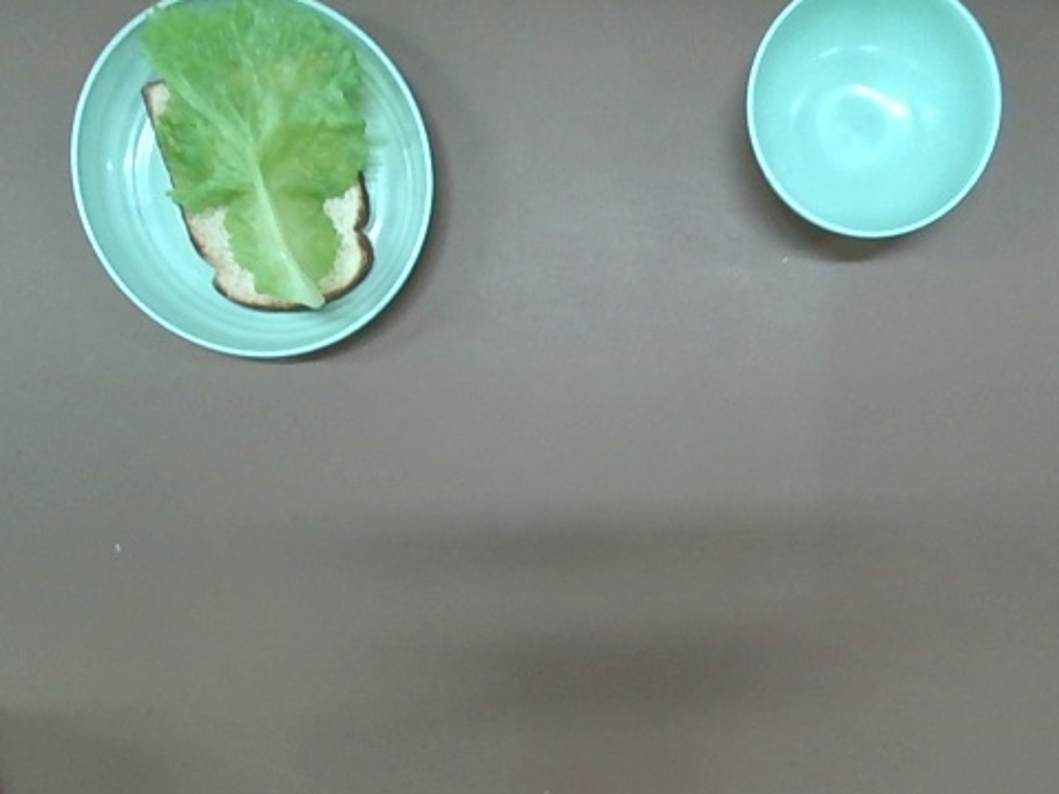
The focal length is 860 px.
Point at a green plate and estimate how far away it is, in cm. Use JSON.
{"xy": [131, 222], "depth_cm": 48.6}
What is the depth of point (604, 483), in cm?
52.6
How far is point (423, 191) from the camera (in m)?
0.489
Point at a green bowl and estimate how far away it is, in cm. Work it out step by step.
Position in the image: (874, 80)
Edges: (748, 103), (1000, 103)
Apparent size = 1000 − 748 = 252 px
True size ≈ 13.4 cm
Depth = focal length × true size ÷ apparent size = 860 × 13.4 ÷ 252 = 45.7 cm
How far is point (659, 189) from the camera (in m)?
0.502
